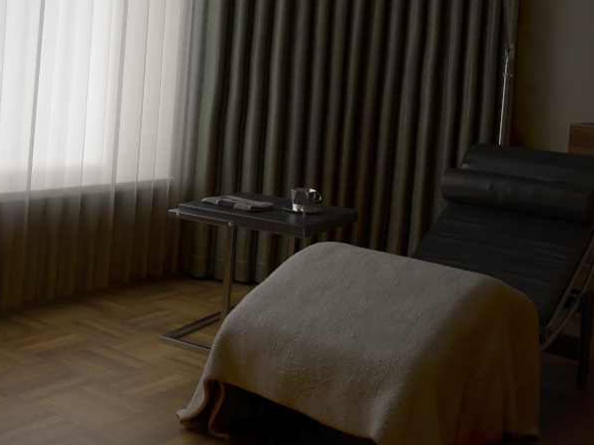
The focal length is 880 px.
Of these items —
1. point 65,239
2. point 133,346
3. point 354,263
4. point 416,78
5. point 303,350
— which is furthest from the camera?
point 416,78

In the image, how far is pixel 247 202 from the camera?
132 inches

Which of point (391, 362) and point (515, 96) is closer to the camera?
point (391, 362)

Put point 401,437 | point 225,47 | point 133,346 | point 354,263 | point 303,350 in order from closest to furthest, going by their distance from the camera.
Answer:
point 401,437 → point 303,350 → point 354,263 → point 133,346 → point 225,47

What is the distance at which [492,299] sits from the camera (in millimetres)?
2546

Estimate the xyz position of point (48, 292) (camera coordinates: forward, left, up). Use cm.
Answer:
(361, 101, -29)

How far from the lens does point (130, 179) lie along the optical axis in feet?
12.8

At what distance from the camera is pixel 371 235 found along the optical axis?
449 cm

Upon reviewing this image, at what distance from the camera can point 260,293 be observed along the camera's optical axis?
260 cm

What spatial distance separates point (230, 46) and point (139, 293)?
1231 millimetres

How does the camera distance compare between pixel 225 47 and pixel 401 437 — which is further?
pixel 225 47

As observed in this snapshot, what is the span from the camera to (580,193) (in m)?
3.30

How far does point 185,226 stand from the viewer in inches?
169

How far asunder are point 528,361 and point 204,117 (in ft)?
6.52

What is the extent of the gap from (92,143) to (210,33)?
0.84m

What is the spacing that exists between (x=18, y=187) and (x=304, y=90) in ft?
4.84

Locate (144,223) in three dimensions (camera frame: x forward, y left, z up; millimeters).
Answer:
(4018, 694, -9)

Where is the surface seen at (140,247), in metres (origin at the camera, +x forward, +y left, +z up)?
(4.04, 0.71, -0.12)

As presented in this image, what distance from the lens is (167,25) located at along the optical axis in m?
3.94

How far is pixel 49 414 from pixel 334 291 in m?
0.91

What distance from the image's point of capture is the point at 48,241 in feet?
11.8

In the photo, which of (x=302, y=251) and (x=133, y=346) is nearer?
(x=302, y=251)

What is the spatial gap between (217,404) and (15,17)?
1673mm
